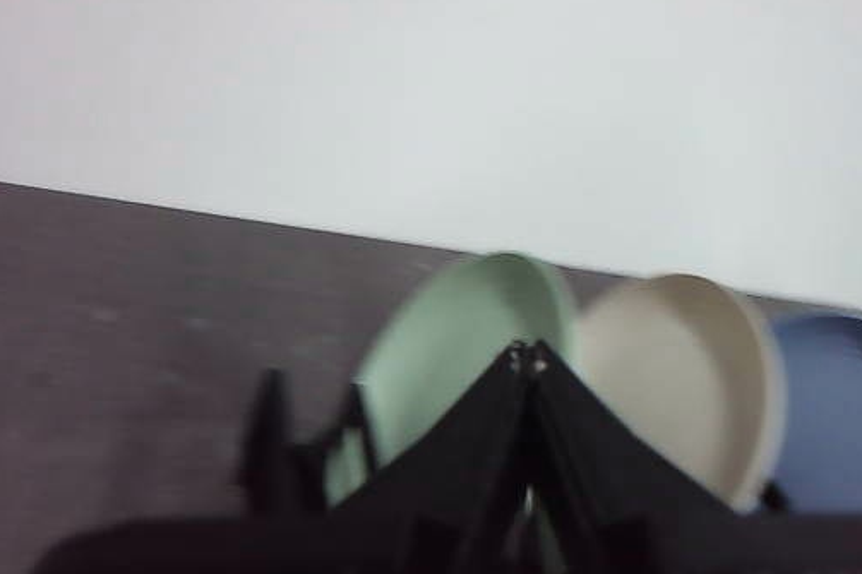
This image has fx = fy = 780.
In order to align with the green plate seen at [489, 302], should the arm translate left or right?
Left

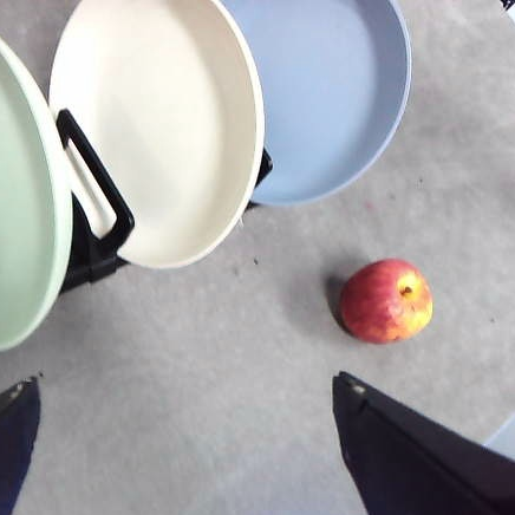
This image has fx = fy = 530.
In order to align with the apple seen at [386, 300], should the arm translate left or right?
Right

